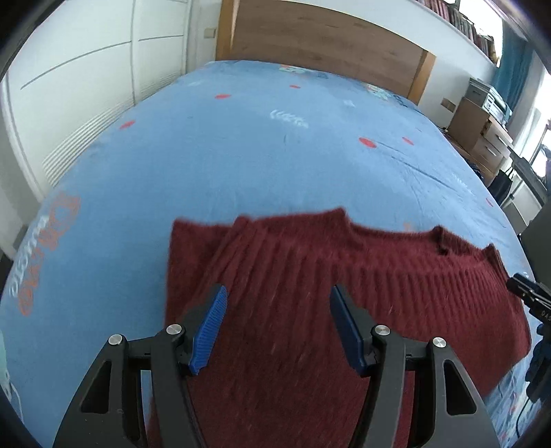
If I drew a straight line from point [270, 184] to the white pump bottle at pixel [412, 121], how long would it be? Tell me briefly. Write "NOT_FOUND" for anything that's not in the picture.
NOT_FOUND
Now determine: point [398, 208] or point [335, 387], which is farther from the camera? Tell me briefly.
Point [398, 208] is further away.
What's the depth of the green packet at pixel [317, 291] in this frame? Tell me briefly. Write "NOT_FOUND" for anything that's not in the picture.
NOT_FOUND
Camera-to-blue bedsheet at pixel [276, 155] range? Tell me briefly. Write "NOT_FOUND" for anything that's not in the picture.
Roughly 0.328 meters.
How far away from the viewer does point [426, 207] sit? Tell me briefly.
Around 0.320 meters.
